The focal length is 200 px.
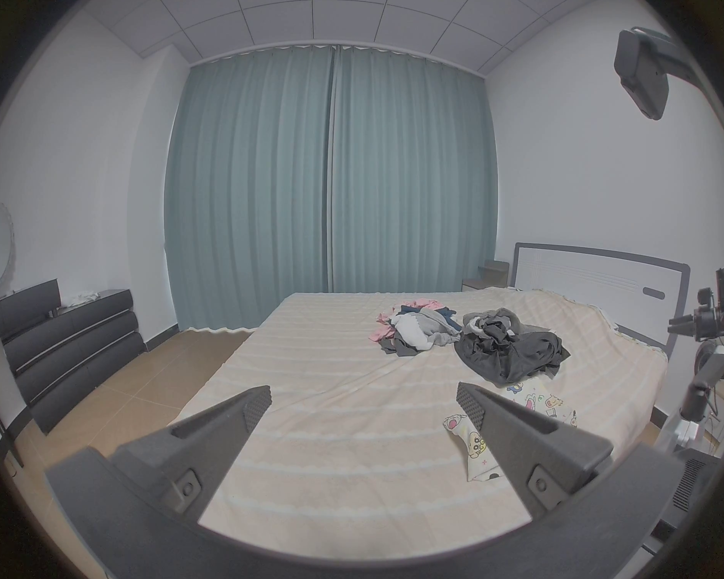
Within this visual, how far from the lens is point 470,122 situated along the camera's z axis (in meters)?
1.508

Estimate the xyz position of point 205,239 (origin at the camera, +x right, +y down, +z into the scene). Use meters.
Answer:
(-1.409, -0.455, 1.482)

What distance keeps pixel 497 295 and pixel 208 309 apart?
99.92 inches

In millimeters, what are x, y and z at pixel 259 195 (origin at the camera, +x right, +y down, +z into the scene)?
(-863, -794, 1473)

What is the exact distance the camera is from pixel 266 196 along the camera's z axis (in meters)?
1.484

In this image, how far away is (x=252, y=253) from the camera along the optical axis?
1.590 metres

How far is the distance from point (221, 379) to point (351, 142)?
1824mm

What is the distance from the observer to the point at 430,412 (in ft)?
1.302

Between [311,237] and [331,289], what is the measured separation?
47.1cm

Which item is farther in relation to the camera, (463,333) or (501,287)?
(501,287)

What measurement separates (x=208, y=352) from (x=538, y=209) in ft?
9.788

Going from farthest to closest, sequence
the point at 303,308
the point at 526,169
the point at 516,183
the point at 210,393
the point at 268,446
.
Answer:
1. the point at 516,183
2. the point at 526,169
3. the point at 303,308
4. the point at 210,393
5. the point at 268,446

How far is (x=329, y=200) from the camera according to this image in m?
1.528

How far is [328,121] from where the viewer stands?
1.377m

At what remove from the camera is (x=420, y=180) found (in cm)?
160.4

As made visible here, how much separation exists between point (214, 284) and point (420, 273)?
1.932m

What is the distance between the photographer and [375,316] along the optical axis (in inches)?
39.99

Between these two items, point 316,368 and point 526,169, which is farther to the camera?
point 526,169

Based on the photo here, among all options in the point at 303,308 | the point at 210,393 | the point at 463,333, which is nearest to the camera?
the point at 210,393

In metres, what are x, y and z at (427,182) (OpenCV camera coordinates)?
(0.589, -0.969, 1.614)

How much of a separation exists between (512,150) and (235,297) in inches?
119.02

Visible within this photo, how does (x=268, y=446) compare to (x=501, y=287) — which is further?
(x=501, y=287)

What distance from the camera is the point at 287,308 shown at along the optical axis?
114.1 cm
